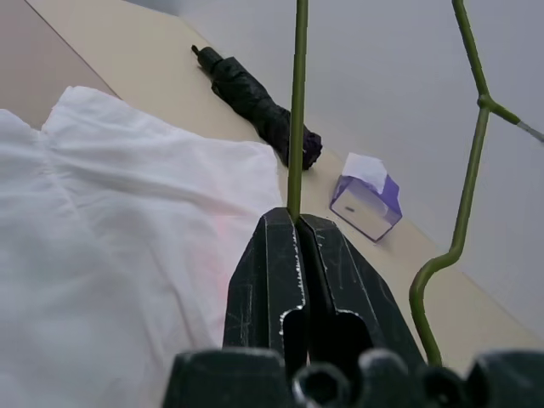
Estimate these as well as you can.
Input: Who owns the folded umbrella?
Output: The photo can't tell.
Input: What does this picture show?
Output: A dark gripper is in front of a green stem-like rod, with white fabric, a folded black umbrella, a purple and white tissue packet or box, and another bent green rod nearby.
Input: please estimate depth for the point at (217,229)
Output: Estimated at 31.3 cm.
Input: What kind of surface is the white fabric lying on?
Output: It is lying on a plain, pale beige surface.
